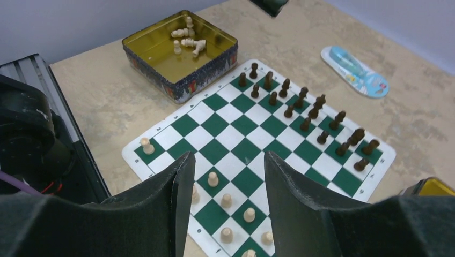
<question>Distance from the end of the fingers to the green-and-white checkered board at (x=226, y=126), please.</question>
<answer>The fingertips are 0.264m from the green-and-white checkered board at (x=226, y=126).</answer>
